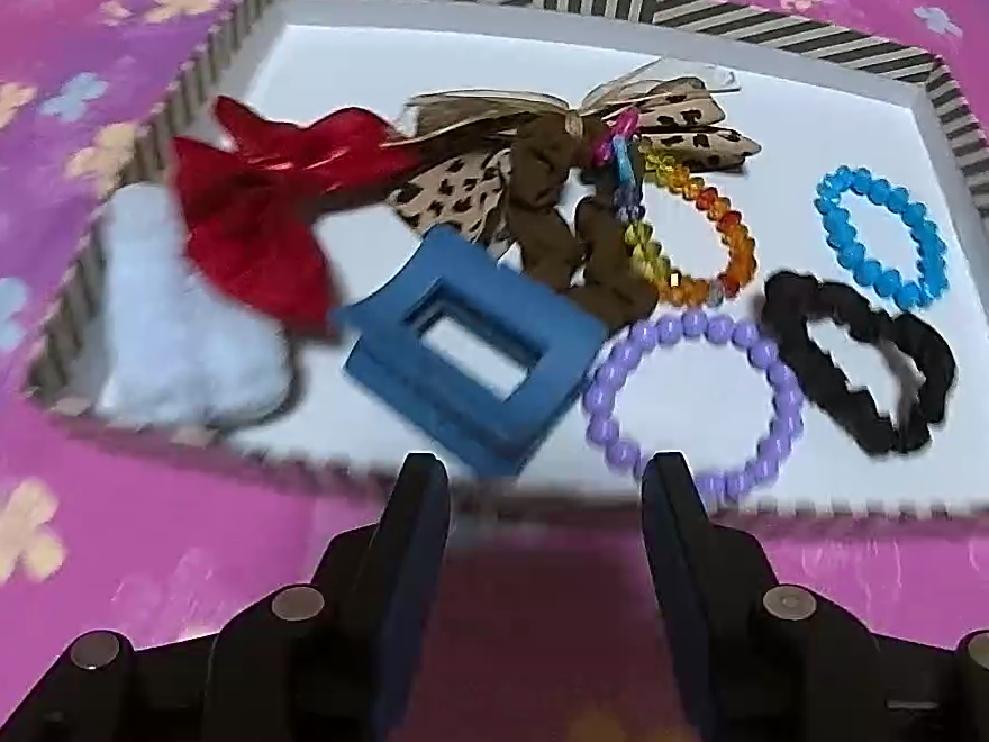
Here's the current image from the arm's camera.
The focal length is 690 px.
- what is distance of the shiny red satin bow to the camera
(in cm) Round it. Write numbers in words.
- Nineteen centimetres.
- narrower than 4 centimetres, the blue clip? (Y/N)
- N.
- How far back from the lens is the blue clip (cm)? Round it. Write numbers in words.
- Twenty centimetres.
